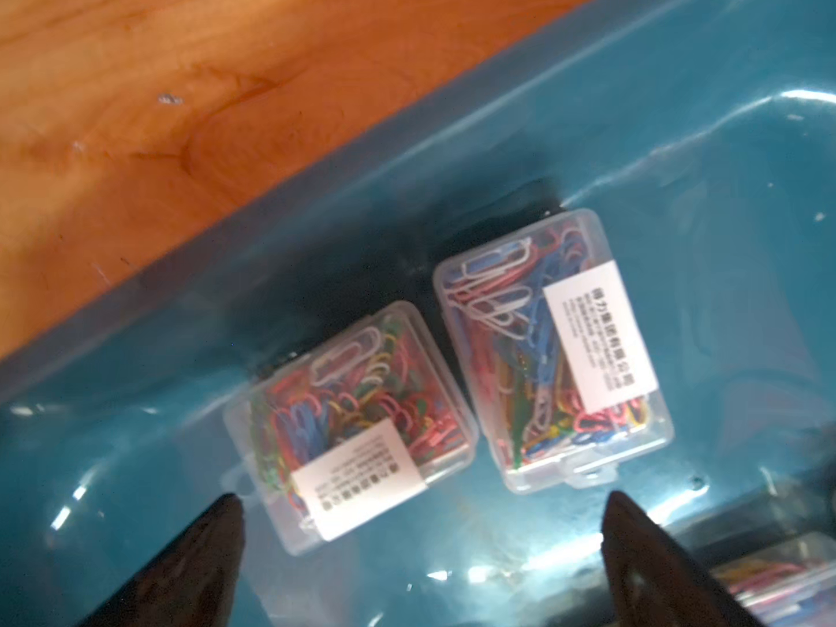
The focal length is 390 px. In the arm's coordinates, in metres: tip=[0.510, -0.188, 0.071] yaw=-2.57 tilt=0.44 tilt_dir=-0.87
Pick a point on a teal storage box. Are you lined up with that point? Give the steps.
Teal storage box: pixel (762, 198)
Going straight down, the gripper lands at: (426, 471)
Error right in the image ≈ 0.108 m
Error up in the image ≈ 0.077 m
Image right, in the arm's axes = (cos(yaw), sin(yaw)) = (cos(-2.57), sin(-2.57)) = (-0.841, -0.541)
Image up, in the arm's axes = (-sin(yaw), cos(yaw)) = (0.541, -0.841)
Move = error right × image right + error up × image up = 0.108 × (-0.841, -0.541) + 0.077 × (0.541, -0.841) = (-0.049, -0.123) m
New position = tip + move = (0.510, -0.188) + (-0.049, -0.123) = (0.461, -0.311) m
Length of the move = √((-0.049)² + (-0.123)²) = 0.132 m
Lined up (within 0.02 m)? 0.132 ≥ 0.02, so no
